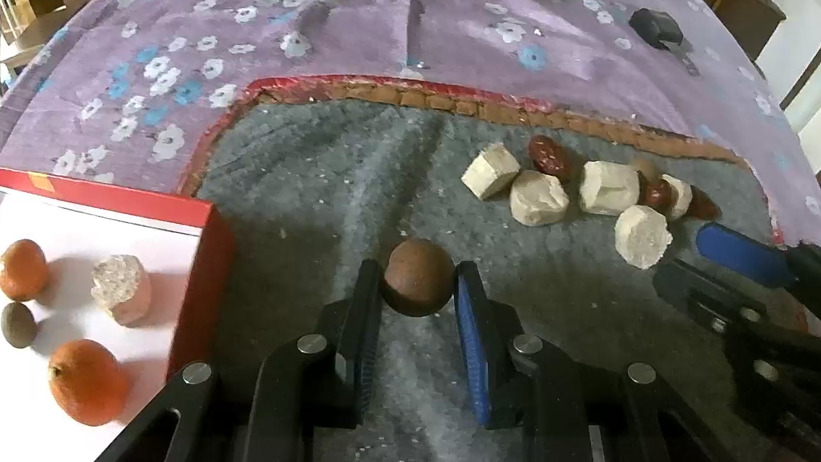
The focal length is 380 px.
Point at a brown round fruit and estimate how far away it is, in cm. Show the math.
Pixel: (419, 274)
Edges: (414, 316), (424, 239)
Apparent size = sqrt((424 - 414)^2 + (316 - 239)^2) = 78 px
Actual size ≈ 2.3 cm
Distance = focal length * actual size / apparent size = 380 * 2.3 / 78 = 11.2 cm
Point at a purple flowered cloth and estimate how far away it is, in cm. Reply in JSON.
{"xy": [121, 96], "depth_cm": 20.9}
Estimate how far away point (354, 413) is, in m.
0.066
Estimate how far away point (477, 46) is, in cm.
26.3
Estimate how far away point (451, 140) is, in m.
0.200
